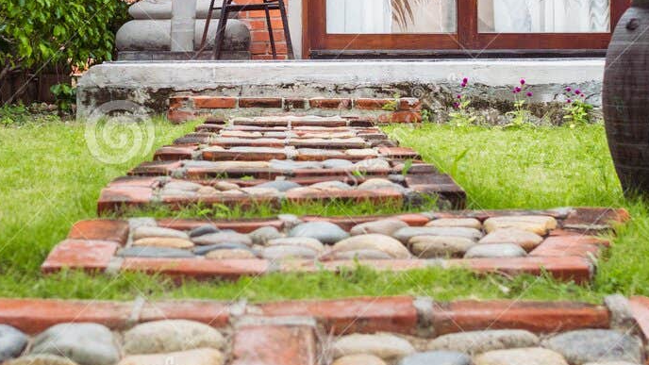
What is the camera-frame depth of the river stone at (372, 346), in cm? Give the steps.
Opposite edges: (329, 349), (415, 349)
True size across the view ≈ 15.6 cm
Apparent size = 415 - 329 = 86 px
Focal length ≈ 1160 px
Distance from the camera = focal length * true size / apparent size = 1160 * 15.6 / 86 = 210.4 cm
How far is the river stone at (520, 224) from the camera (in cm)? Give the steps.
Opposite edges: (483, 223), (557, 225)
True size across the view ≈ 19.6 cm
Apparent size = sqrt((557 - 483)^2 + (225 - 223)^2) = 74 px
Distance from the camera = focal length * true size / apparent size = 1160 * 19.6 / 74 = 307.2 cm
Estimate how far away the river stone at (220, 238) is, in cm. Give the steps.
Opposite edges: (191, 239), (250, 239)
True size across the view ≈ 14.8 cm
Apparent size = 250 - 191 = 59 px
Distance from the camera = focal length * true size / apparent size = 1160 * 14.8 / 59 = 291.0 cm
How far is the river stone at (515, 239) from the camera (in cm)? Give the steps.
Opposite edges: (486, 234), (541, 242)
True size across the view ≈ 13.9 cm
Apparent size = sqrt((541 - 486)^2 + (242 - 234)^2) = 56 px
Distance from the camera = focal length * true size / apparent size = 1160 * 13.9 / 56 = 287.9 cm
